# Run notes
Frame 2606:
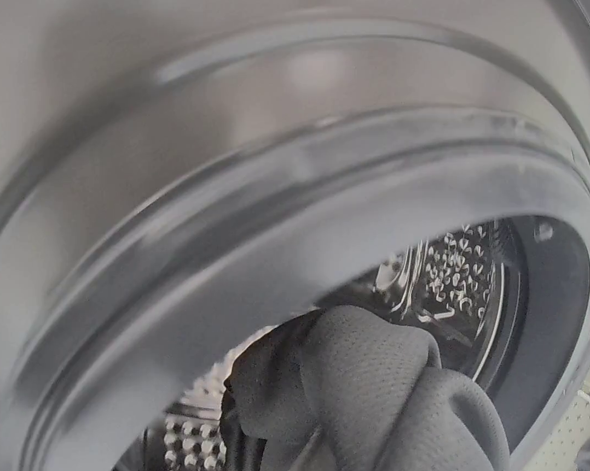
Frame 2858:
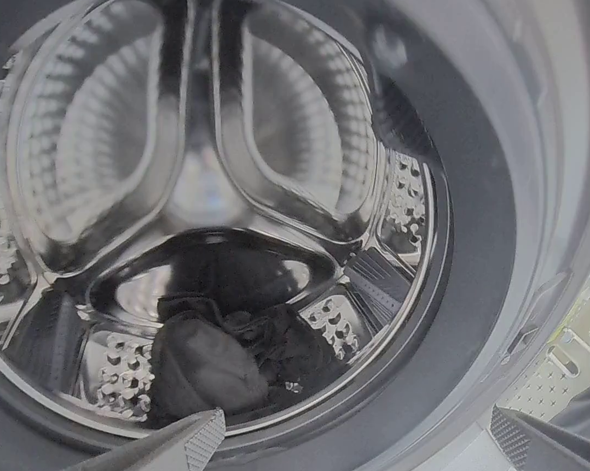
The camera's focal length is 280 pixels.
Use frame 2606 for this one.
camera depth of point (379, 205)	0.042 m
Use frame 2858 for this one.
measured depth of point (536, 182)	0.071 m
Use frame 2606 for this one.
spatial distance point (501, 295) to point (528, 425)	0.117 m
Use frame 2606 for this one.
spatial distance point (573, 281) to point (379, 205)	0.154 m
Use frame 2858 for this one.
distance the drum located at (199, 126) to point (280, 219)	0.153 m
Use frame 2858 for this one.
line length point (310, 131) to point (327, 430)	0.326 m
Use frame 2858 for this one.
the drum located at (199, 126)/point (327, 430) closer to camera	Point (327, 430)
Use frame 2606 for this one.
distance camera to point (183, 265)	0.036 m
